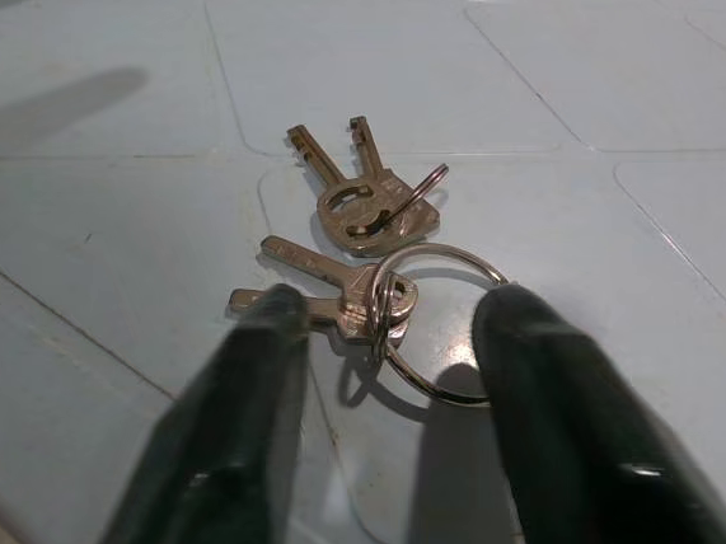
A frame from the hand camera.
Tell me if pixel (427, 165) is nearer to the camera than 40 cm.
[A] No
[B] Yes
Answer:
B
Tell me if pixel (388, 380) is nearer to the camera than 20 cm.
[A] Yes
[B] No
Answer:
A
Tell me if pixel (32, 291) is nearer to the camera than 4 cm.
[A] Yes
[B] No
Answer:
B
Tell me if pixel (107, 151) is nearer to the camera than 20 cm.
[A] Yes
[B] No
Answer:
A
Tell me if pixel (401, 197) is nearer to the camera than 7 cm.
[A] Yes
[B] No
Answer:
B
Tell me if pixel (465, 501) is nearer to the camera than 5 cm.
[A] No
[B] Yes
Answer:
A
